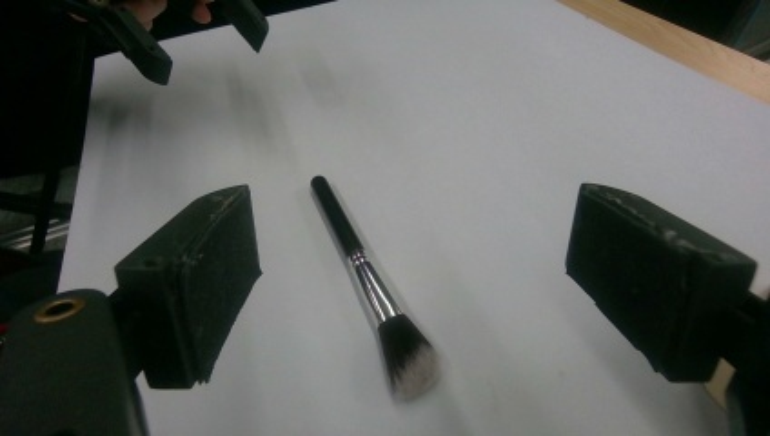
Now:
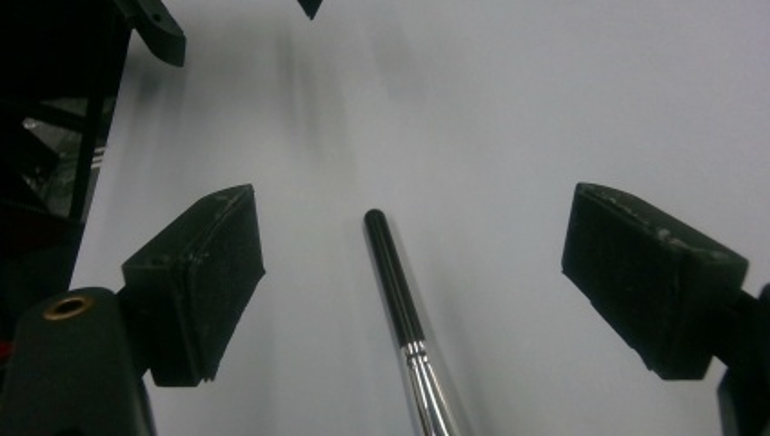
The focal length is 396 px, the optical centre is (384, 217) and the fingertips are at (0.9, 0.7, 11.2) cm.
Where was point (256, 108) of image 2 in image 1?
[216, 124]
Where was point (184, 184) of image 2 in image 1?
[160, 185]
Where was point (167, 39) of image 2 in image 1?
[158, 63]
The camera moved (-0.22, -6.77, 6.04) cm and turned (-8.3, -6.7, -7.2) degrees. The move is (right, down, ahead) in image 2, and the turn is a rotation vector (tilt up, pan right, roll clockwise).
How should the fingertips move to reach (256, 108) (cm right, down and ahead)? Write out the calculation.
Match in image 1: (216, 124)
Lens distortion: small
Corrected for the turn = (216, 124) rotated by (8.3, 6.7, 7.2) degrees = (278, 48)
Parallax in y = 48 - 108 = -60 px
Pixels from centre = 48 - 217 = -169 px
Depth = (focal length · move down - pixels from centre · move ahead) / parallax = (396 · (-6.77) - (-169) · 6.04) / (-60) = (-2680.92 - (-1020.76)) / (-60) = -1660.16 / (-60) = 27.7 cm
Right of the camera = (x - centre x) · depth / focal length = (256 - 384) · 27.7 / 396 = -9.0 cm
Down from the camera = (y - centre y) · depth / focal length = (108 - 217) · 27.7 / 396 = -7.6 cm
Offset = (right, down, depth) - fingertips = (-9.0, -7.6, 27.7) - (0.9, 0.7, 11.2) = (-9.9, -8.3, 16.5) cm
Between the fingers? no
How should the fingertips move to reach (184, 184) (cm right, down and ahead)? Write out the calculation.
Match in image 1: (160, 185)
Lens distortion: small
Corrected for the turn = (160, 185) rotated by (8.3, 6.7, 7.2) degrees = (222, 105)
Parallax in y = 105 - 184 = -79 px
Pixels from centre = 105 - 217 = -112 px
Depth = (focal length · move down - pixels from centre · move ahead) / parallax = (396 · (-6.77) - (-112) · 6.04) / (-79) = (-2680.92 - (-676.48)) / (-79) = -2004.44 / (-79) = 25.4 cm
Right of the camera = (x - centre x) · depth / focal length = (184 - 384) · 25.4 / 396 = -12.8 cm
Down from the camera = (y - centre y) · depth / focal length = (184 - 217) · 25.4 / 396 = -2.1 cm
Offset = (right, down, depth) - fingertips = (-12.8, -2.1, 25.4) - (0.9, 0.7, 11.2) = (-13.7, -2.8, 14.2) cm
Between the fingers? no
